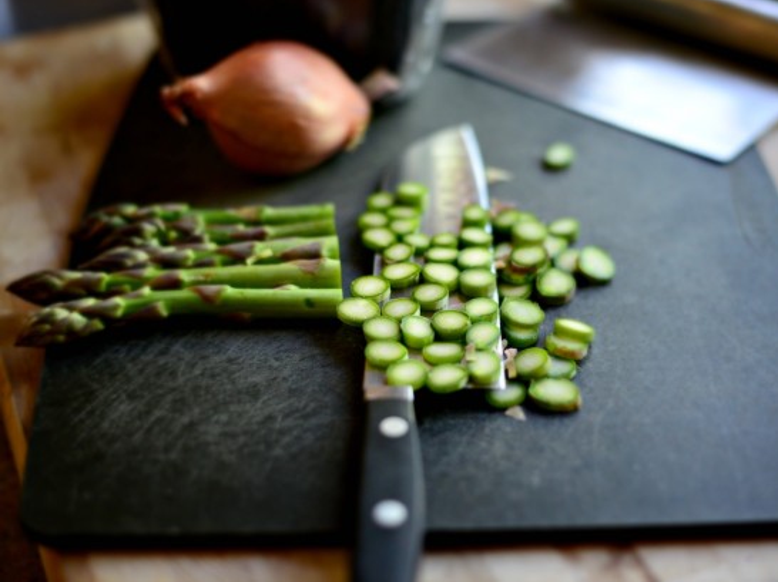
In the real world, how long is the asparagus spear at <174, 279> (centimeters)? Reply in plain English.
Answer: Probably 11.5 cm.
Quick check: how far is the asparagus spear at <174, 279> from the chopped asparagus round at <555, 394> (centimeters)? Reply in plain English.
Answer: Looks like 13.9 cm.
What is the length of the chopped asparagus round at <555, 394> at its widest or tallest, whichever is longer (centimeters)? Reply in plain English.
Answer: close to 1.8 cm
